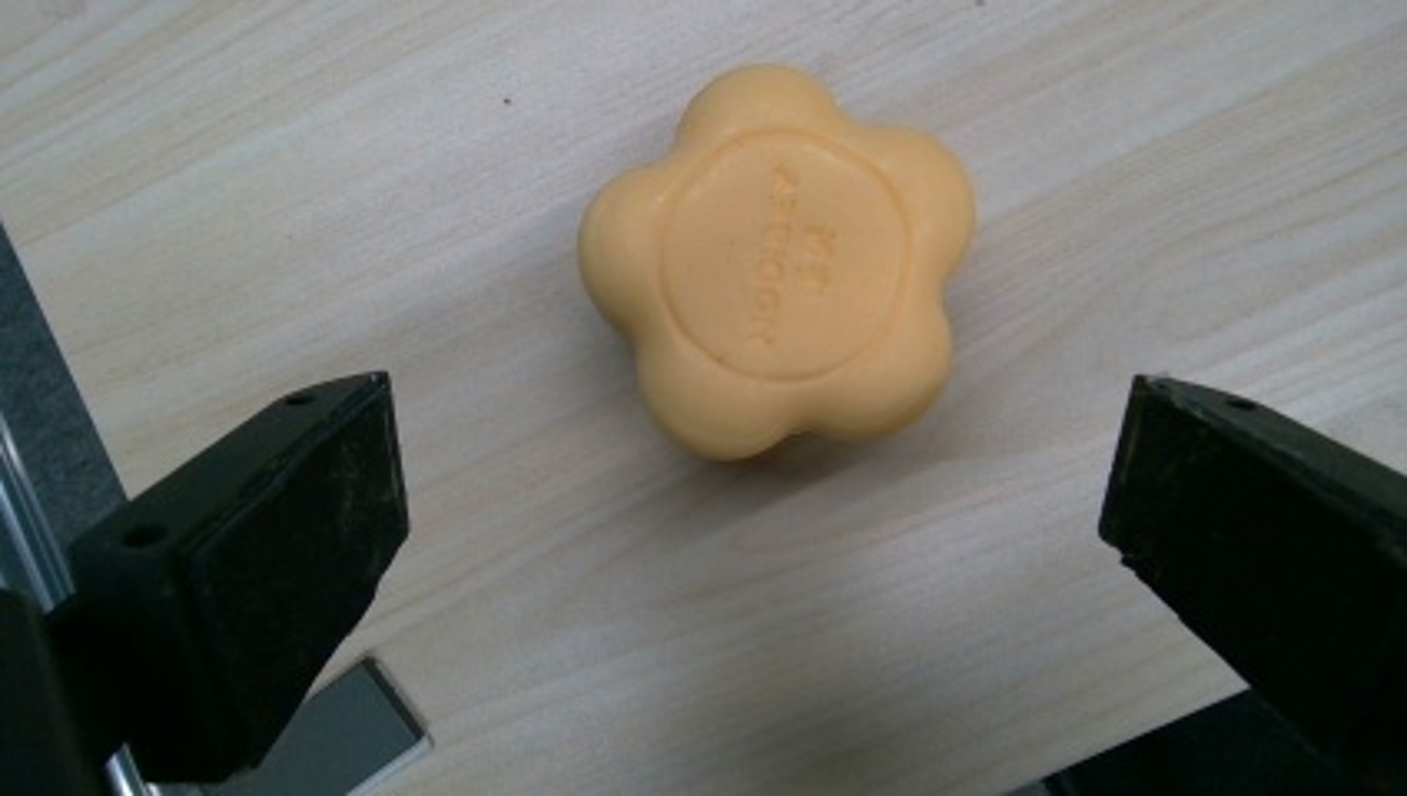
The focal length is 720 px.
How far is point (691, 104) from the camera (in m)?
0.118
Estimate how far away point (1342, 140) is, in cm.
14.1
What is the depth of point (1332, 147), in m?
0.142
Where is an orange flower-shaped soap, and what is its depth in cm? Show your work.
Position in the image: (774, 243)
Edge pixels: (650, 409), (931, 137)
Size in the image = √((931 - 650)² + (409 - 137)²) = 391 px
Physical size ≈ 6.3 cm
Depth = focal length · physical size / size in the image = 720 · 6.3 / 391 = 11.6 cm
